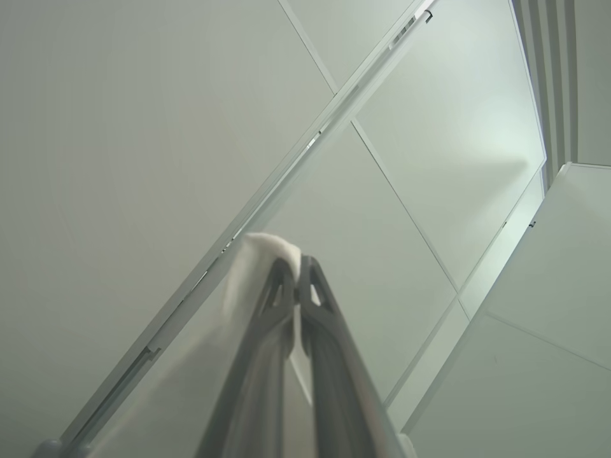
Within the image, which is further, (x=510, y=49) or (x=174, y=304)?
(x=510, y=49)

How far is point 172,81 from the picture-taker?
0.514 m

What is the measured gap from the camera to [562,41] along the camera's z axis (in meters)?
1.047

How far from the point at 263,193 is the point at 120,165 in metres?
0.281

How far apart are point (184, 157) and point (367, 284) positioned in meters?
0.651

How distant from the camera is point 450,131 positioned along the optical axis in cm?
99.6

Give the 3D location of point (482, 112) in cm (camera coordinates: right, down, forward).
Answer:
(60.6, -39.8, 106.4)

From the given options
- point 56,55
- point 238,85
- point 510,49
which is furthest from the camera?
point 510,49

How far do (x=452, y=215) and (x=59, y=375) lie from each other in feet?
3.853

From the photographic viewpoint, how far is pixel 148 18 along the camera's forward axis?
1.521 ft

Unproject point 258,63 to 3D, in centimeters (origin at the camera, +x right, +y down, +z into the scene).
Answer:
(-9.1, -32.0, 59.6)

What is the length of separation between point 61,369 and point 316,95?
746 millimetres

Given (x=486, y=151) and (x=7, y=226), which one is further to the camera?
(x=486, y=151)

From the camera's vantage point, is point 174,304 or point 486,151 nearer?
point 174,304

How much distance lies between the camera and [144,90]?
49.2cm

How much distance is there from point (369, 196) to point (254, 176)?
355mm

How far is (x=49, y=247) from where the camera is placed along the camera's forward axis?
49.0 centimetres

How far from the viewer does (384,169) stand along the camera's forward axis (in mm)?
881

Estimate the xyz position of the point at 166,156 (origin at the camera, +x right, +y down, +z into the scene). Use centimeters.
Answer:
(-24.7, -12.8, 54.8)

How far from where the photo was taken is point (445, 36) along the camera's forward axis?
0.877 m

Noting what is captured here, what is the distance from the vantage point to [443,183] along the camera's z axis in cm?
104.5

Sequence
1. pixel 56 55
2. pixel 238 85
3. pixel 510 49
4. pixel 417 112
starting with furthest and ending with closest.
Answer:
pixel 510 49, pixel 417 112, pixel 238 85, pixel 56 55

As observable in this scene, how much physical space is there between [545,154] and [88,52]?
1.716 m
